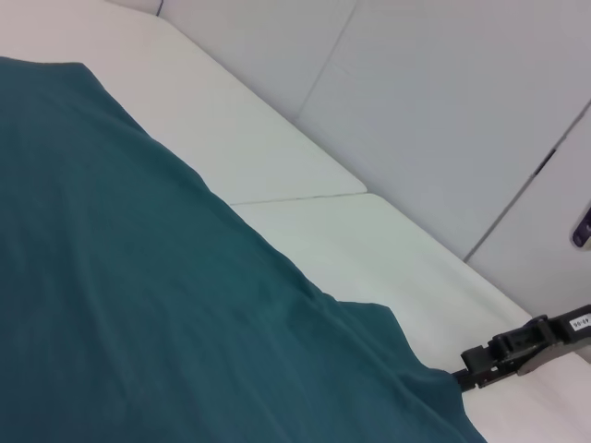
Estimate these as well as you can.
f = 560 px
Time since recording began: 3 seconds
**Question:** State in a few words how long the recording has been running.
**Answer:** 3 seconds

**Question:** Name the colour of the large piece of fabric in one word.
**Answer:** Teal

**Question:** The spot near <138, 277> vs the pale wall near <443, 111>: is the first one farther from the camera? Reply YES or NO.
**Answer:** NO

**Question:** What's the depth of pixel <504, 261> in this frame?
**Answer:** 32.6 inches

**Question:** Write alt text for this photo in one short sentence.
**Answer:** A dark teal cloth lies across a white surface, with a black gripper part at the right.

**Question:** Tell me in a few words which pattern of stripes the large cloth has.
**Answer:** No stripes; it's plain.

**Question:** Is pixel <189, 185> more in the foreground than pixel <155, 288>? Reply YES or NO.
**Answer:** NO

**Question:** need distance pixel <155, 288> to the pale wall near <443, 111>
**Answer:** 22.7 inches

